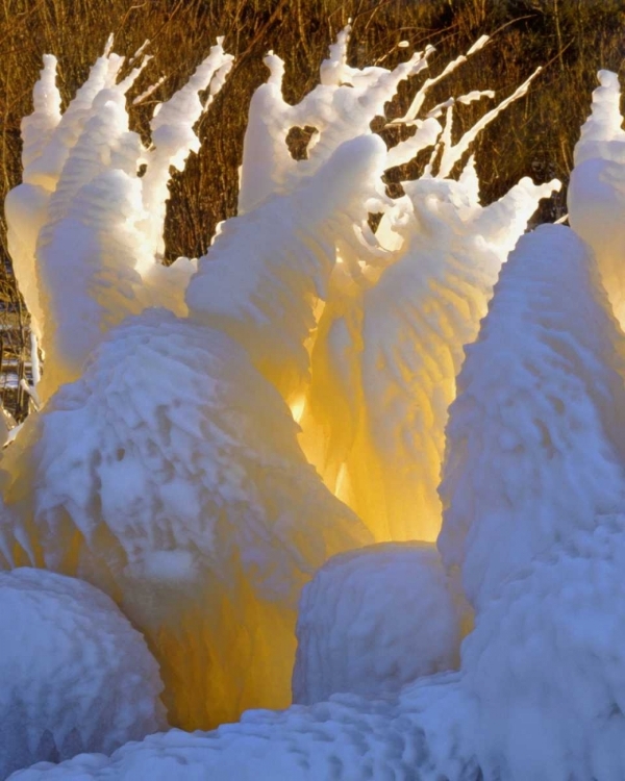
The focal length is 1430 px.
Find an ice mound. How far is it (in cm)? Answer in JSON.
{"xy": [374, 624], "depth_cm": 380.0}
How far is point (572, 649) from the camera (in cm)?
296.4
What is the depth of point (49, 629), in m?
4.00
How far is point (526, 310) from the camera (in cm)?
385.4
